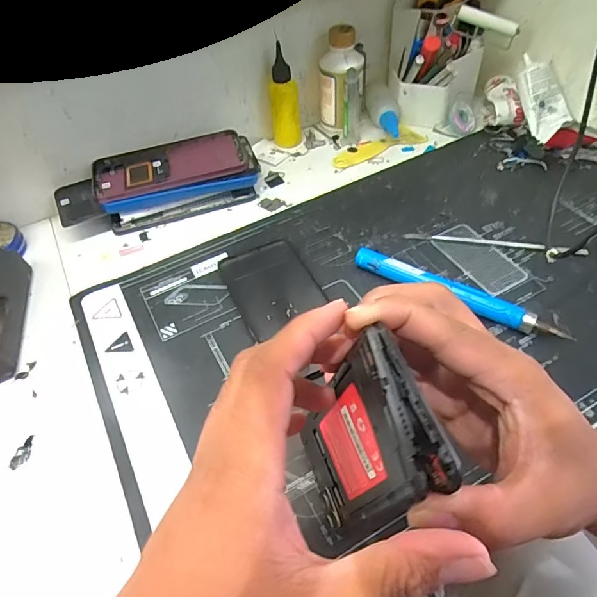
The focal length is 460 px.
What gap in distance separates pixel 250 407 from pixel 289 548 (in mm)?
51

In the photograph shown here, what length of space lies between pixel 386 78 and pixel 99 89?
0.369m

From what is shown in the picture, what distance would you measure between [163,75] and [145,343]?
0.315m

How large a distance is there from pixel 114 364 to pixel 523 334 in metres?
0.348

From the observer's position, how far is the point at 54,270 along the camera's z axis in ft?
1.604

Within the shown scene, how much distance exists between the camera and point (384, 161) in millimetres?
571

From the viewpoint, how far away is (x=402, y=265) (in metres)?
0.424

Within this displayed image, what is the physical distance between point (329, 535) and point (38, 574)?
0.173 metres

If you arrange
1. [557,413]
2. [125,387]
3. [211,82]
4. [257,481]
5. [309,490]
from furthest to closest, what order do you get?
[211,82] → [125,387] → [309,490] → [557,413] → [257,481]

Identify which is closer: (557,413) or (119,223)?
(557,413)

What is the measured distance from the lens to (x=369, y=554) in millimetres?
161

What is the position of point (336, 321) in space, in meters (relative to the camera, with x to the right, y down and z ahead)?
(0.017, 0.010, 0.206)

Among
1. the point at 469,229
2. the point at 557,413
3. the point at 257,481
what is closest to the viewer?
the point at 257,481

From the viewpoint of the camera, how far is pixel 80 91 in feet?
1.608

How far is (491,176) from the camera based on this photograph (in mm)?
530

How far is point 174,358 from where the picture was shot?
0.400m

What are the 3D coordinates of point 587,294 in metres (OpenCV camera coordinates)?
(0.258, -0.003, 0.413)

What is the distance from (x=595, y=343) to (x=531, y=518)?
0.252 metres

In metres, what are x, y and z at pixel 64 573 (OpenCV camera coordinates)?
(-0.140, 0.164, 0.276)

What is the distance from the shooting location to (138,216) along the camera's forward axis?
511 millimetres

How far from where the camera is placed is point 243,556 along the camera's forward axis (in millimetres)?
155

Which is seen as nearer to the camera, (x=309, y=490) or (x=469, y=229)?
(x=309, y=490)
